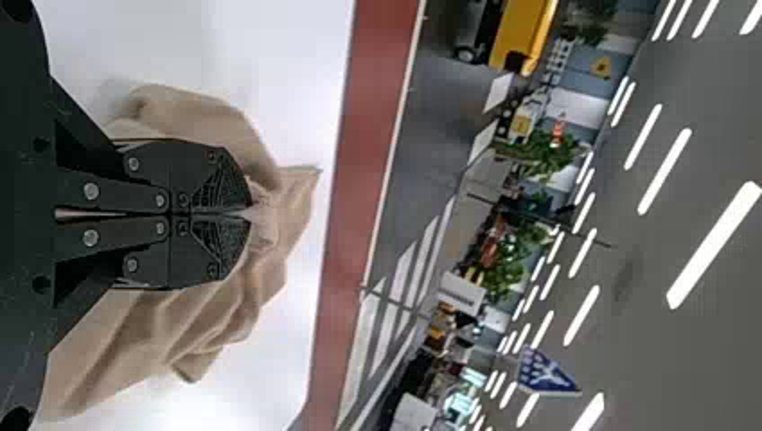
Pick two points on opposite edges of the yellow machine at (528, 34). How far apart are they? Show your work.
Physical size ≈ 41.4 cm
Edge pixels: (501, 26), (545, 40)
Size in pixels = √((545 − 501)² + (40 − 26)²) = 46 px
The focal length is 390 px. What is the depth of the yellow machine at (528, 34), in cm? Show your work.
Depth = focal length × physical size / size in pixels = 390 × 41.4 / 46 = 351.0 cm
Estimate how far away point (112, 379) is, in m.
0.33
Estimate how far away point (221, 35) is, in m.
0.36
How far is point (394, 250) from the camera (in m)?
4.42
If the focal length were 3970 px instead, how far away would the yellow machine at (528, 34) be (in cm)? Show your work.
Depth = focal length × physical size / size in pixels = 3970 × 41.4 / 46 = 3573.0 cm
